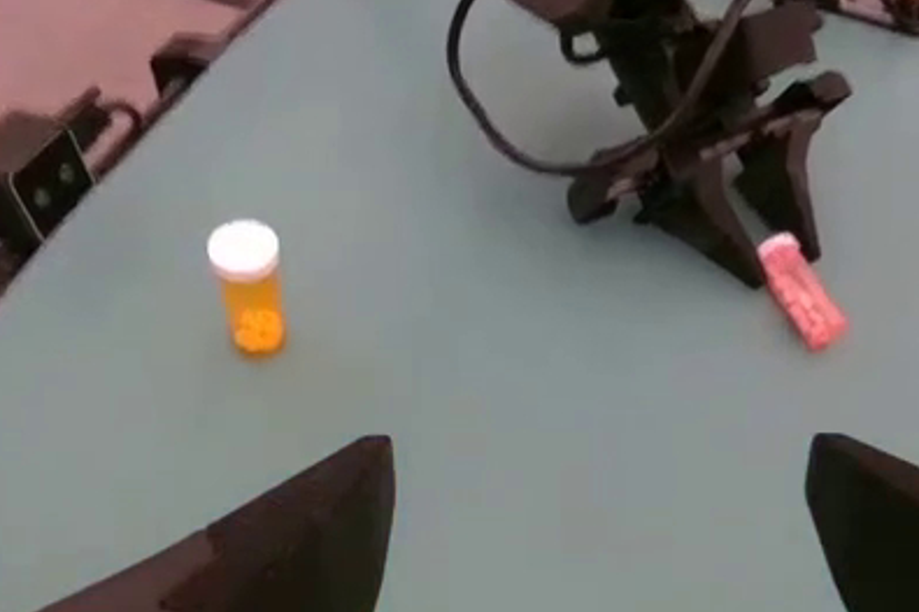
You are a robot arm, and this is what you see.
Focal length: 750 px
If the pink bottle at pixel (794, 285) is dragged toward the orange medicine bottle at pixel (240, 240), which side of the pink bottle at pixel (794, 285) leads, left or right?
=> left
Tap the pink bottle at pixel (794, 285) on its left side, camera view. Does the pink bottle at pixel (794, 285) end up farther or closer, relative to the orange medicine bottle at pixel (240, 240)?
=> farther
